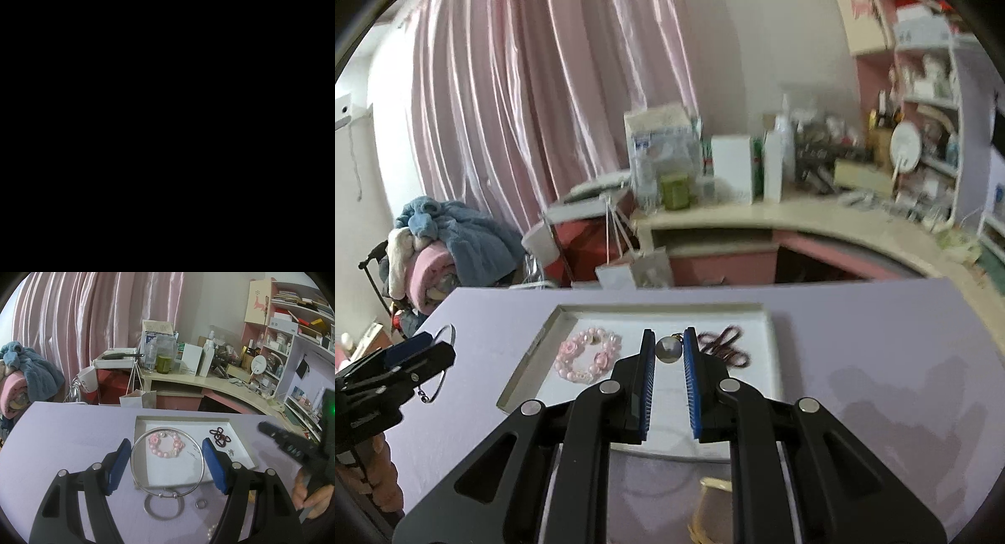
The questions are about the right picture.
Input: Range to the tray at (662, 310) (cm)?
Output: The camera is 34.1 cm from the tray at (662, 310).
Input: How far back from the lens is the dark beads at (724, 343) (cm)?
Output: The camera is 29.1 cm from the dark beads at (724, 343).
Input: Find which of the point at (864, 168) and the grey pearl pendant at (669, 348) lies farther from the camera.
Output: The more distant is the point at (864, 168).
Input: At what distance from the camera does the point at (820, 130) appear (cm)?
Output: The depth is 70.3 cm.
